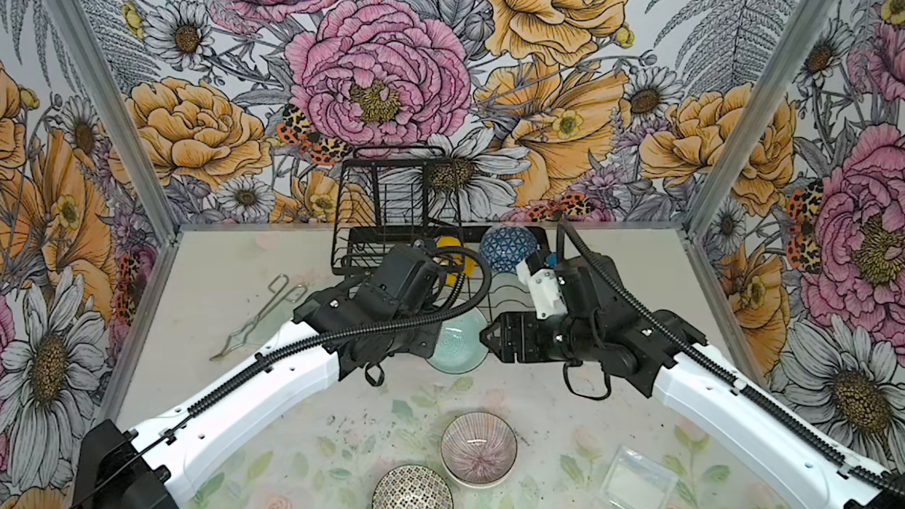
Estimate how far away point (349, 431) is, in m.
0.93
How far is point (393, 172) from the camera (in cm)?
116.5
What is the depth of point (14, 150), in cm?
78.9
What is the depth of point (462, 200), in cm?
123.3
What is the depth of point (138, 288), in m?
1.17
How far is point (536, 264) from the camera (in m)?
0.73
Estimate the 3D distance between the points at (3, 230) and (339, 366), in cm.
57.1
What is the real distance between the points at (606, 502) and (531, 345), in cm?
33.7
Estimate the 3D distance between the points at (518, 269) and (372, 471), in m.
0.40
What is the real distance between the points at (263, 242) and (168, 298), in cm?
23.2
